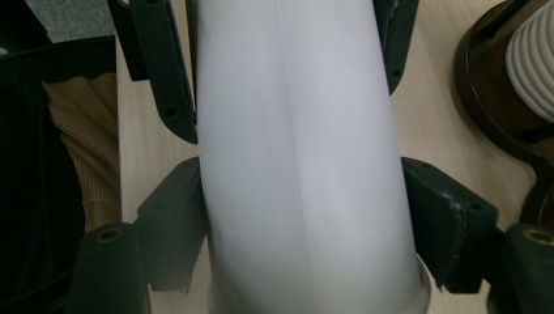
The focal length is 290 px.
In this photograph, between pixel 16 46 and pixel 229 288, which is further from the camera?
pixel 16 46

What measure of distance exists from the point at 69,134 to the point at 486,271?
0.280m

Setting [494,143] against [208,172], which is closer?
[208,172]

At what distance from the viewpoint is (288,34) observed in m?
0.057

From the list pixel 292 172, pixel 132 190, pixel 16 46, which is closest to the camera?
pixel 292 172

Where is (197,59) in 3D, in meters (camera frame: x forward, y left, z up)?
(0.068, 0.019, 0.023)

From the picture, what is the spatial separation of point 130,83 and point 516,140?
0.709 ft

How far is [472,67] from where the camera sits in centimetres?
15.9

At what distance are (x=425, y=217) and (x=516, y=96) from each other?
136mm

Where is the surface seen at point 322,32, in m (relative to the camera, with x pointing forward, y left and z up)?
(0.058, -0.009, 0.025)

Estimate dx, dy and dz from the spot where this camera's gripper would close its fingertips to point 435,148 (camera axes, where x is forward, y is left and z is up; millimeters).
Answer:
(46, -81, 11)

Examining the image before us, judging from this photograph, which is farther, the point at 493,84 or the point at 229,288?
the point at 493,84

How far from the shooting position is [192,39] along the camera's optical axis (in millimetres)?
68

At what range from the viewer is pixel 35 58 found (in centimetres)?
32.1

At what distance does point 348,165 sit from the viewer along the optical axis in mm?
58

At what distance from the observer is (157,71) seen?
0.224 feet

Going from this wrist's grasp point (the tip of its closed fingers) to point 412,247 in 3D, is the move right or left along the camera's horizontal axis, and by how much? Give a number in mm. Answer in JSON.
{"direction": "right", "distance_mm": 23}

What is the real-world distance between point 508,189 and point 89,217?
27.5cm

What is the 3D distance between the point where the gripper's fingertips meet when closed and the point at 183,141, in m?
0.076

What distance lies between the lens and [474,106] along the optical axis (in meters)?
0.156

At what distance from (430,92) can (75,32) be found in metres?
1.011

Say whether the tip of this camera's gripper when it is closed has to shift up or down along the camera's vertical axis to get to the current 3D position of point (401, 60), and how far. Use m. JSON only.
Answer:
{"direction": "up", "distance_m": 0.037}

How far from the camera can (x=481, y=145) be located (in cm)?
15.9

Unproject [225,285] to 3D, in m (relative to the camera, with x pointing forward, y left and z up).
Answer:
(0.063, 0.011, -0.029)

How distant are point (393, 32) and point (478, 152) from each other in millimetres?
115

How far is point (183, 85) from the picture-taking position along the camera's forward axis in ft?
0.234

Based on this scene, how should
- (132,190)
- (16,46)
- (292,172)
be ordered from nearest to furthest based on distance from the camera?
(292,172), (132,190), (16,46)
